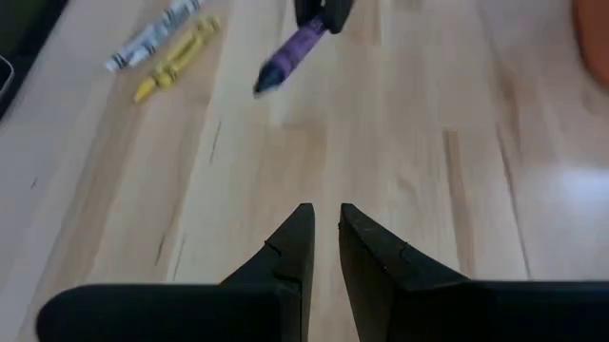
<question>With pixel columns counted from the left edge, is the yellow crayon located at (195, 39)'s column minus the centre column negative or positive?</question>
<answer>Negative.</answer>
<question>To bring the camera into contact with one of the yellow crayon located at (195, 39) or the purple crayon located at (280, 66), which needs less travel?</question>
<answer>The purple crayon.</answer>
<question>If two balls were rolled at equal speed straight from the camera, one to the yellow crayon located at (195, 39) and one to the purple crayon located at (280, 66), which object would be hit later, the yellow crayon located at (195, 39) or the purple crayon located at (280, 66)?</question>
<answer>The yellow crayon.</answer>
